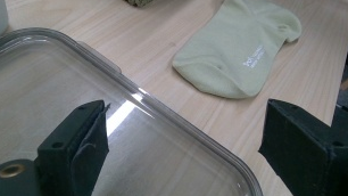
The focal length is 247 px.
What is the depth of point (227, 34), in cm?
24.6
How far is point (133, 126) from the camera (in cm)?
16.2
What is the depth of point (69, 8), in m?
0.214
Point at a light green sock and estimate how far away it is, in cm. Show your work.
Location: (239, 49)
Endpoints: (207, 23), (269, 69)
Span in pixels = sqrt((269 - 207)**2 + (69 - 23)**2) = 77 px
True span ~ 7.5 cm
Depth = focal length * true span / span in pixels = 247 * 7.5 / 77 = 24.1 cm
